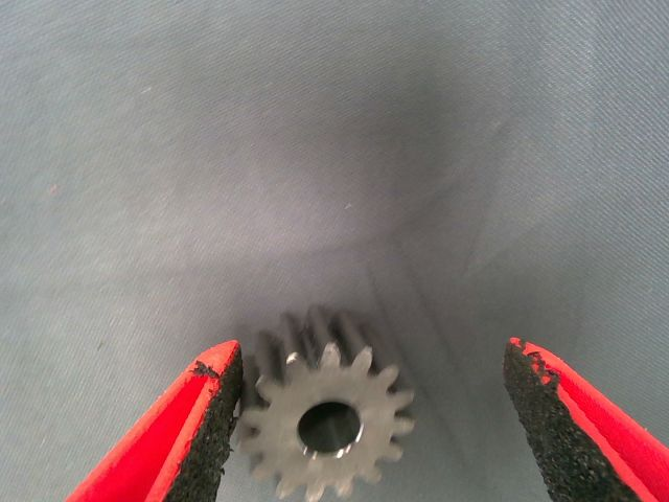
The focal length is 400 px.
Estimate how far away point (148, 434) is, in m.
0.064
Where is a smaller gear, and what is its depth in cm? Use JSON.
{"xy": [328, 424], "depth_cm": 8.9}
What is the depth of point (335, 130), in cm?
10.4
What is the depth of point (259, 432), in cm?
8.3
